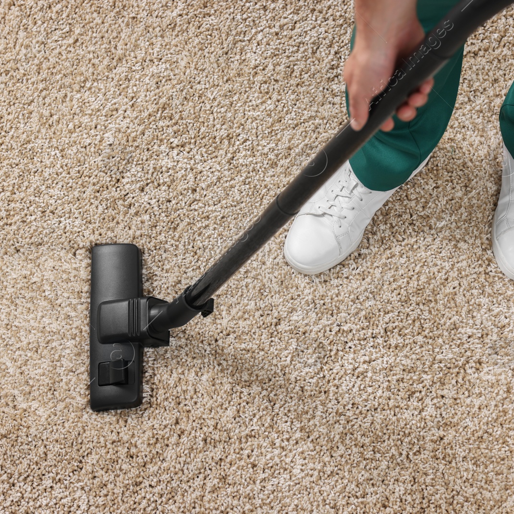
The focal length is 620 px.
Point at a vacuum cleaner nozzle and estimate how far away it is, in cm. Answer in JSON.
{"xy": [126, 325], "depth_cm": 91.8}
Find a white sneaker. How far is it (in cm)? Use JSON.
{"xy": [334, 222], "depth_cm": 98.9}
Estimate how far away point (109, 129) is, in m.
1.079
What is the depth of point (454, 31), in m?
0.501
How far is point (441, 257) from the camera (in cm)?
101.7
